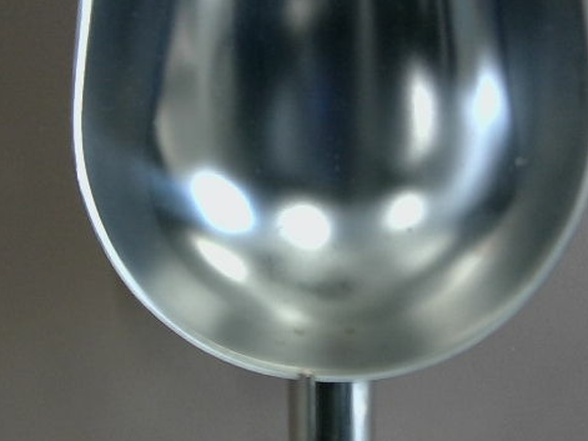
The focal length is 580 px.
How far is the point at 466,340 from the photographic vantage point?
0.113 m

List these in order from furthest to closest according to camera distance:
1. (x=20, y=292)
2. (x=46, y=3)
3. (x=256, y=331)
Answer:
(x=20, y=292) > (x=46, y=3) > (x=256, y=331)

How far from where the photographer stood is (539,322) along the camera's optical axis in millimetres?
185

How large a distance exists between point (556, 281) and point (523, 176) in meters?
0.074

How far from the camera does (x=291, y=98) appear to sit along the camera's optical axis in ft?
0.420

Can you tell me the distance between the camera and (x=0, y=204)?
0.541 feet

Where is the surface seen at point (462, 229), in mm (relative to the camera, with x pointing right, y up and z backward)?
(35, -2, -122)

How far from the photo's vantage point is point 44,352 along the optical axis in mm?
177

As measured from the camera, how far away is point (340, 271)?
0.121 m

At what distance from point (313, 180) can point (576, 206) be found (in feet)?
0.176

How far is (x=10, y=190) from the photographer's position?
16.4 centimetres

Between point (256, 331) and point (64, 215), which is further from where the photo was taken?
point (64, 215)

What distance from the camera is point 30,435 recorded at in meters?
0.185

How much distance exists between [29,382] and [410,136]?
0.140 meters

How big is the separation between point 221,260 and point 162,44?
47 mm

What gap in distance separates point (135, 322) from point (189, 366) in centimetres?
2.2

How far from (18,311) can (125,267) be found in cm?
8.3

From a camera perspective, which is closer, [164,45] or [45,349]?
[164,45]

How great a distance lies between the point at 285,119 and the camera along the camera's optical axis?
5.04 inches

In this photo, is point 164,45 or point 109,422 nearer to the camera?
point 164,45

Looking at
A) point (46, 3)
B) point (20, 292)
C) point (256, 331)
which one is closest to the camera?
point (256, 331)

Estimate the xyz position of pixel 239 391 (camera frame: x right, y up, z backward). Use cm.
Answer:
(-1.8, -5.5, -18.5)

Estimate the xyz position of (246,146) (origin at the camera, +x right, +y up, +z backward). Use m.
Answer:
(-0.010, 0.016, -0.127)
